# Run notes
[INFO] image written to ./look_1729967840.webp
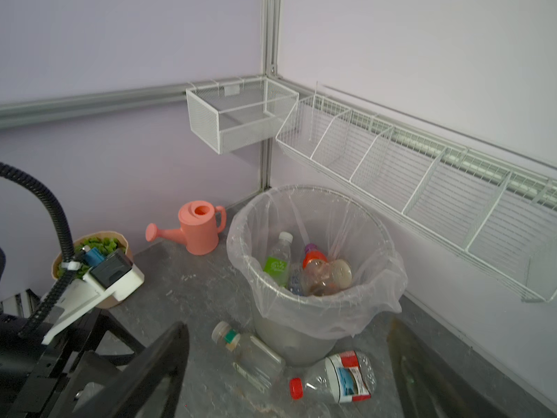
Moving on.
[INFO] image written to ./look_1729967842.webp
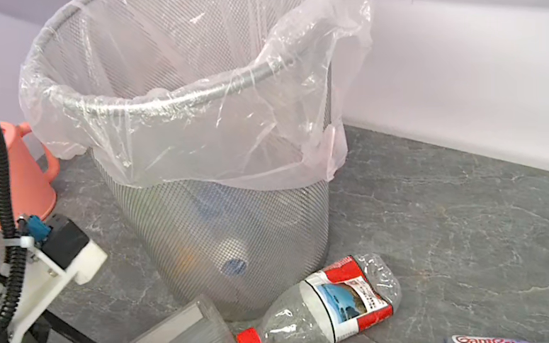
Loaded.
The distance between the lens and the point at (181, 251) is 0.43 m.
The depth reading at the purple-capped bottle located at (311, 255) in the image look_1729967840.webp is 0.52 m.
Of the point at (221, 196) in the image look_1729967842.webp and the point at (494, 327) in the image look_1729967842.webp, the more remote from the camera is the point at (494, 327) in the image look_1729967842.webp.
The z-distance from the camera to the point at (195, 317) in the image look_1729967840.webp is 0.58 m.
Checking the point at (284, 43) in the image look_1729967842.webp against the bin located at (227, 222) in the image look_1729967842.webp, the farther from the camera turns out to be the bin located at (227, 222) in the image look_1729967842.webp.
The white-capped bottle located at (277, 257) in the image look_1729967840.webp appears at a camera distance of 0.54 m.
